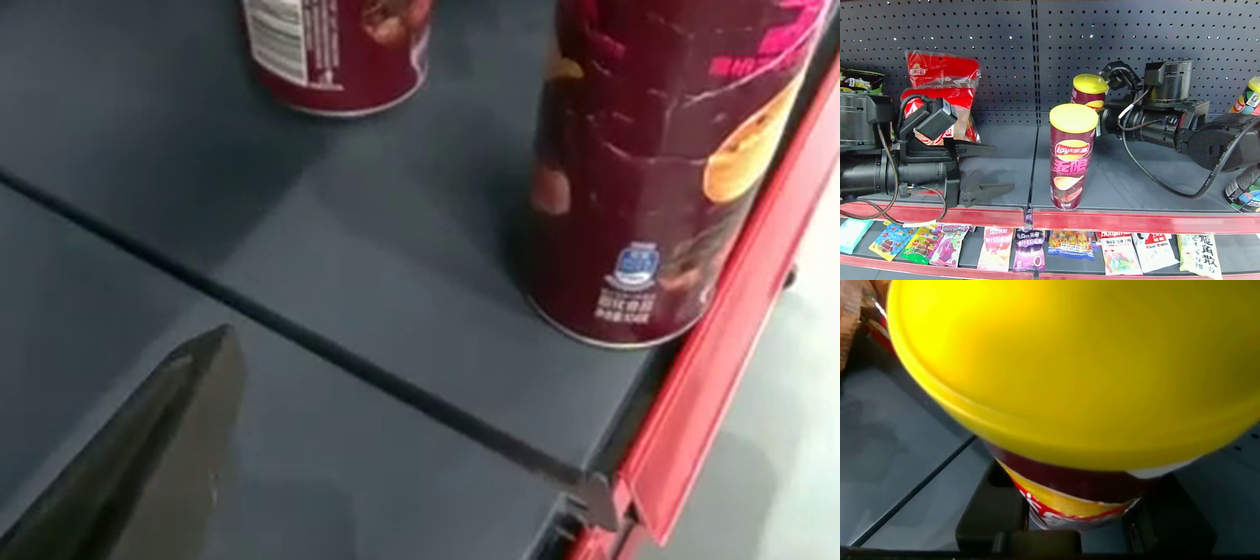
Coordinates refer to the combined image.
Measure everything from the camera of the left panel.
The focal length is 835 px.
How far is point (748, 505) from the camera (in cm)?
124.9
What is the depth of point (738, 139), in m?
0.198
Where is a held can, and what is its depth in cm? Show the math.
Position in the image: (328, 21)
Edges: (245, 24), (428, 24)
Size in pixels = 428 − 245 = 183 px
True size ≈ 5.9 cm
Distance from the camera = focal length × true size / size in pixels = 835 × 5.9 / 183 = 26.9 cm
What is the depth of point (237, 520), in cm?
23.5
